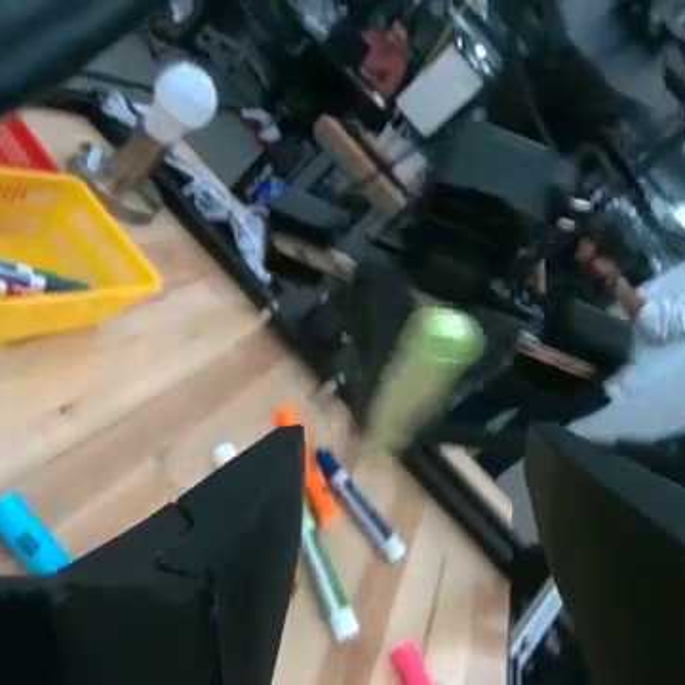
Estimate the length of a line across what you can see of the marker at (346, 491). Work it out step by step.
True size ≈ 11.9 cm
Endpoints: (316, 454), (400, 557)
Apparent size = √((400 - 316)² + (557 - 454)²) = 133 px
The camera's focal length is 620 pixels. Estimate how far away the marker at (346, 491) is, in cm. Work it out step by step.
Distance = focal length × true size / apparent size = 620 × 11.9 / 133 = 55.5 cm
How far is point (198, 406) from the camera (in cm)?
49.8
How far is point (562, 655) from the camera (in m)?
0.705
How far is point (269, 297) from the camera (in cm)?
69.0
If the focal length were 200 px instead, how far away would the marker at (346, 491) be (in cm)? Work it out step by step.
Distance = focal length × true size / apparent size = 200 × 11.9 / 133 = 17.9 cm
